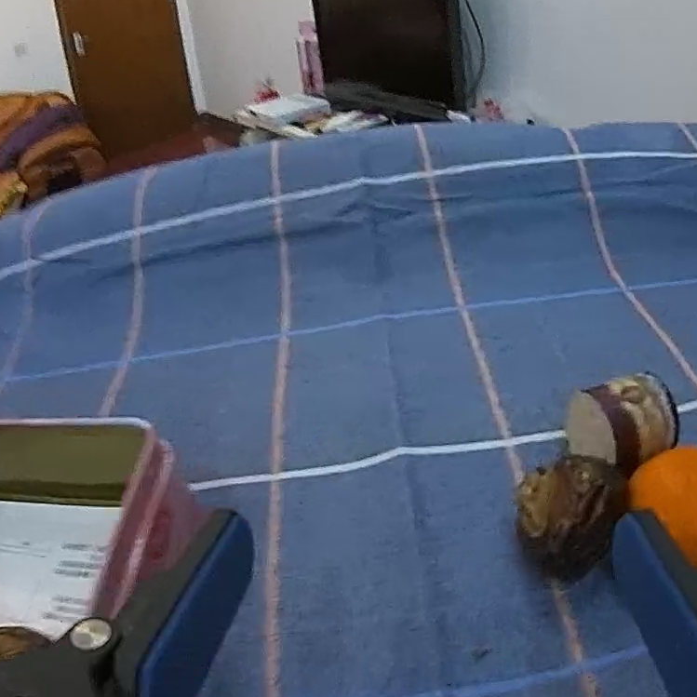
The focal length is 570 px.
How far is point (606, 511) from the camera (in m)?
0.15
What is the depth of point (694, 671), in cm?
7.1
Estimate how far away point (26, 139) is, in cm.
243.5
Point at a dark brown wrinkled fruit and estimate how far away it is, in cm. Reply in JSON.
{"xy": [568, 505], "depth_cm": 15.6}
